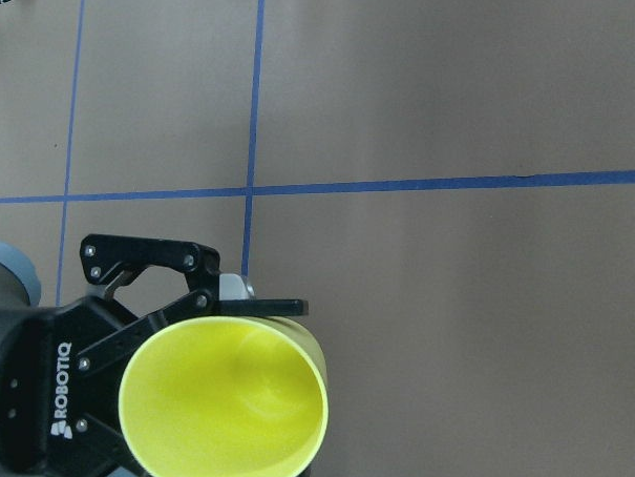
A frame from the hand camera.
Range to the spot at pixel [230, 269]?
55.6 cm.
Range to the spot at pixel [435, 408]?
42.5 cm.
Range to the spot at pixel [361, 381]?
46.3 cm.
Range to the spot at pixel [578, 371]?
36.8 cm.
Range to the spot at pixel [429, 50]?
43.8 cm.
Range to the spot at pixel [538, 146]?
38.8 cm.
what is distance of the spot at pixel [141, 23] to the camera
65.3 cm.
